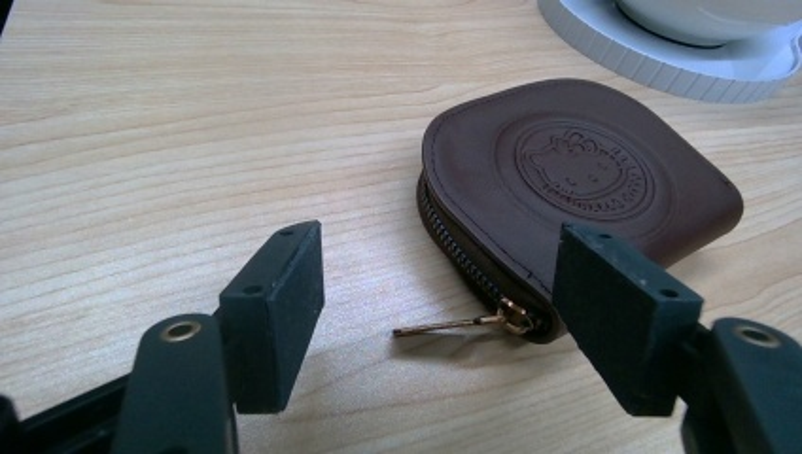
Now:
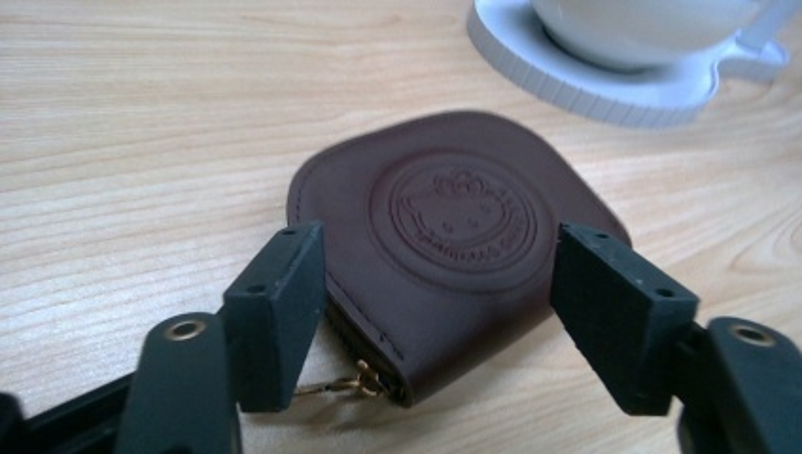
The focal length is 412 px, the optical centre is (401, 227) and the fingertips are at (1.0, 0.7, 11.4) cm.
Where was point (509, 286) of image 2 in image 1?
[637, 233]
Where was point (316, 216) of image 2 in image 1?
[449, 170]
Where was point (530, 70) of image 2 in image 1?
[610, 46]
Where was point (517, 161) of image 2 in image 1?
[625, 125]
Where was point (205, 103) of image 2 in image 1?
[310, 74]
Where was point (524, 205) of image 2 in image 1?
[639, 164]
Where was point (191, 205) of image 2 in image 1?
[315, 165]
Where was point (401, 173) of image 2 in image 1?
[520, 132]
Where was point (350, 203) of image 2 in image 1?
[478, 158]
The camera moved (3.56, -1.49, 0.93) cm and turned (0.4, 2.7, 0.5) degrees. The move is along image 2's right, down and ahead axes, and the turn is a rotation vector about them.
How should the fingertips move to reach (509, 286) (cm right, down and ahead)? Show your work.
In image 1: (637, 233)
Lens distortion: small
With the camera's turn undone = (637, 233) rotated by (-0.4, -2.7, -0.5) degrees = (612, 234)
Disparity in x = 612 - 509 = 103 px
Pixels from centre = 612 - 401 = 211 px
Depth = (focal length * move right - pixels from centre * move ahead) / disparity = (412 * 3.56 - 211 * 0.93) / 103 = (1466.72 - 196.23) / 103 = 1270.49 / 103 = 12.3 cm
Right of the camera = (x - centre x) * depth / focal length = (509 - 401) * 12.3 / 412 = 3.2 cm
Down from the camera = (y - centre y) * depth / focal length = (286 - 227) * 12.3 / 412 = 1.8 cm
From the fingertips = (right, down, depth) - fingertips = (3.2, 1.8, 12.3) - (1.0, 0.7, 11.4) = (2.2, 1.1, 0.9) cm
If I closed now, would that point be between the fingertips? maybe
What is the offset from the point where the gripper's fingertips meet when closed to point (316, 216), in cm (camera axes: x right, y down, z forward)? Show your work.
In image 1: (449, 170)
Lens distortion: small
With the camera's turn undone = (449, 170) rotated by (-0.4, -2.7, -0.5) degrees = (429, 173)
Disparity in x = 429 - 316 = 113 px
Pixels from centre = 429 - 401 = 28 px
Depth = (focal length * move right - pixels from centre * move ahead) / disparity = (412 * 3.56 - 28 * 0.93) / 113 = (1466.72 - 26.04) / 113 = 1440.68 / 113 = 12.7 cm
Right of the camera = (x - centre x) * depth / focal length = (316 - 401) * 12.7 / 412 = -2.6 cm
Down from the camera = (y - centre y) * depth / focal length = (216 - 227) * 12.7 / 412 = -0.3 cm
From the fingertips = (right, down, depth) - fingertips = (-2.6, -0.3, 12.7) - (1.0, 0.7, 11.4) = (-3.6, -1.0, 1.3) cm
If I closed now, would that point be between the fingertips? no
